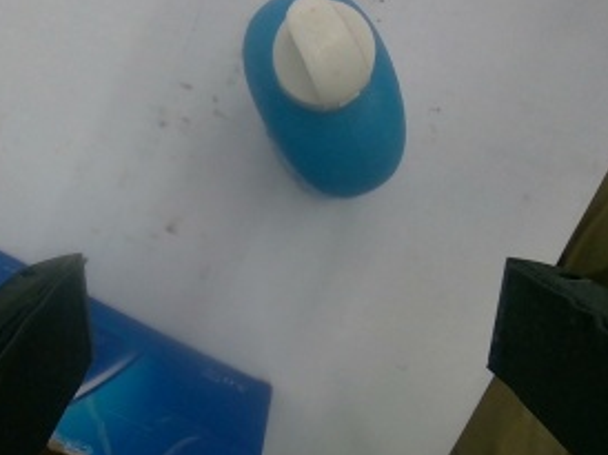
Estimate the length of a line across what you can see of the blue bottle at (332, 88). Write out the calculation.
Actual size ≈ 4.6 cm
Opposite edges: (265, 120), (388, 63)
Apparent size = sqrt((388 - 265)^2 + (120 - 63)^2) = 136 px
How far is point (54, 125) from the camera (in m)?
0.358
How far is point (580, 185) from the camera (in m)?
0.326
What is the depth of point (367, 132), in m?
0.171
